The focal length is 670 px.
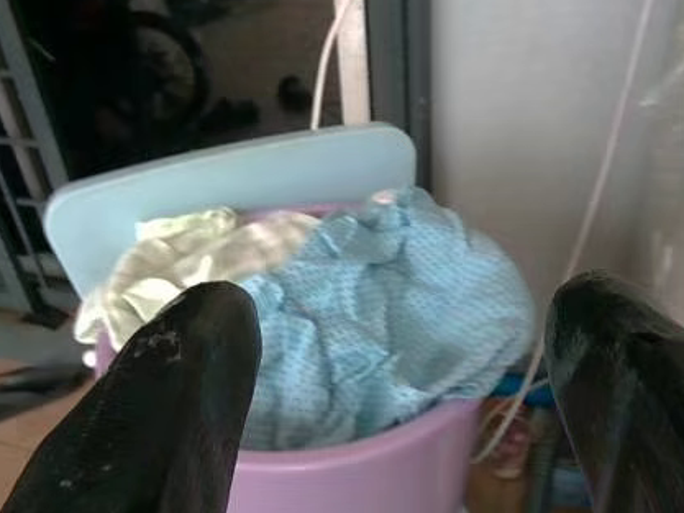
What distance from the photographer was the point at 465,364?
1.511 feet

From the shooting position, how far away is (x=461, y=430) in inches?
17.62

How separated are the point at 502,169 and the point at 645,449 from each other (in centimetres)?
96.5

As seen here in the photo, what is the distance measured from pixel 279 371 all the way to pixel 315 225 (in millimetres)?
147

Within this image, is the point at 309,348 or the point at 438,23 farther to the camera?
the point at 438,23

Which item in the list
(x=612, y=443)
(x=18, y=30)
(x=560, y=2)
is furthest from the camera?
(x=18, y=30)

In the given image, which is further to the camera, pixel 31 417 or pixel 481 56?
pixel 31 417

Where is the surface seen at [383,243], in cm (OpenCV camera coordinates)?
(3.4, -1.0, 54.4)

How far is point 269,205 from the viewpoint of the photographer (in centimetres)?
64.6

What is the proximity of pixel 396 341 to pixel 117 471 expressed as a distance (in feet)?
1.376

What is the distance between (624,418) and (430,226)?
0.483 meters

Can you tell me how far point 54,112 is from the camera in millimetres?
1196

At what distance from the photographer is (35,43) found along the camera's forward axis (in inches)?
47.17

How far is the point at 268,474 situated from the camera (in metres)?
0.392

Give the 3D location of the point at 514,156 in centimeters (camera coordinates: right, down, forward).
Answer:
(25.4, -14.6, 98.0)

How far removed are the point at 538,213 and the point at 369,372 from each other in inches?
25.49

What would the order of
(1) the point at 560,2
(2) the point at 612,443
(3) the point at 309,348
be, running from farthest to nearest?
1. (1) the point at 560,2
2. (3) the point at 309,348
3. (2) the point at 612,443

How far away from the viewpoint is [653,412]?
67 millimetres

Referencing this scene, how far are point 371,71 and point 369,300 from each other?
550mm

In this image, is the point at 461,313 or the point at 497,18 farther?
the point at 497,18

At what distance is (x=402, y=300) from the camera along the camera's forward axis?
19.90 inches

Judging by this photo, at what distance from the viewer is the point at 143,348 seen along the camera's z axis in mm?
77

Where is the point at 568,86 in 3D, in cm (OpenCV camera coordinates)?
(30.8, -23.1, 90.5)
